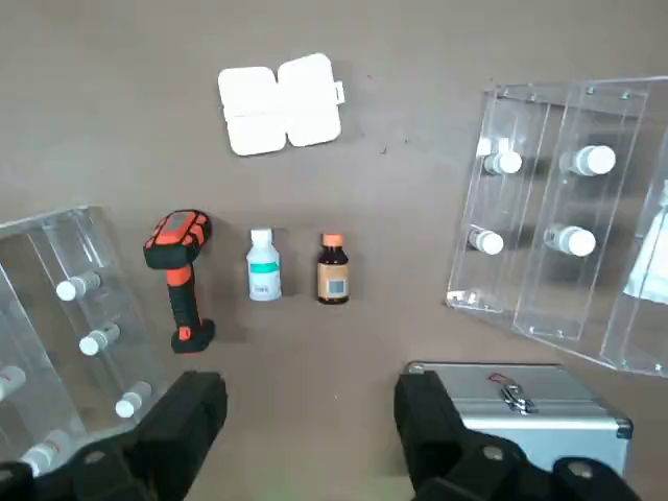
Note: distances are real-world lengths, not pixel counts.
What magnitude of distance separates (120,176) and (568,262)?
66.1 centimetres

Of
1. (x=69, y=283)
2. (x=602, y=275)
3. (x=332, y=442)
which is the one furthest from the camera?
(x=332, y=442)

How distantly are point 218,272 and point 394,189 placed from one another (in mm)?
286

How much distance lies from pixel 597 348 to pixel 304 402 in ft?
1.512

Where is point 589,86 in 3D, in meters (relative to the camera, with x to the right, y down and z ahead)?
(0.335, -0.224, 0.532)

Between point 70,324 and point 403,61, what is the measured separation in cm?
62.8

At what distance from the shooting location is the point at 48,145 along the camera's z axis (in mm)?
567

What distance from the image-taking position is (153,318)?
0.619 meters

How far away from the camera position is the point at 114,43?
1.762 ft

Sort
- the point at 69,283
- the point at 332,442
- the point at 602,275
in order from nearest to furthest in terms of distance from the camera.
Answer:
the point at 69,283 → the point at 602,275 → the point at 332,442

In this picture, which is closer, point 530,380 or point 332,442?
point 530,380

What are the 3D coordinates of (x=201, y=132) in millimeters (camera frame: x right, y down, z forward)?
(-188, -171, 560)

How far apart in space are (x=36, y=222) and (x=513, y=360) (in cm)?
72.6

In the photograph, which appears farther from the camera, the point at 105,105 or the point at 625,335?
the point at 625,335

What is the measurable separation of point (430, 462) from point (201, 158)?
54.8 centimetres

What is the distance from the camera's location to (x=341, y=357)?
627mm

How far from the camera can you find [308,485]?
0.673m

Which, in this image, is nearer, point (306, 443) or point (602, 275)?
point (602, 275)

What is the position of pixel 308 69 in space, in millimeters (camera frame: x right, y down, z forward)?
(-37, -237, 514)

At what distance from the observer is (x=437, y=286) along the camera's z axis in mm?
602

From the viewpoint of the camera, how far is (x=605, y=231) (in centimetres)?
57.7

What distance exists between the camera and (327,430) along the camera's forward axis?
0.652 m

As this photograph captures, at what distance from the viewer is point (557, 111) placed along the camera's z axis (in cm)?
54.9
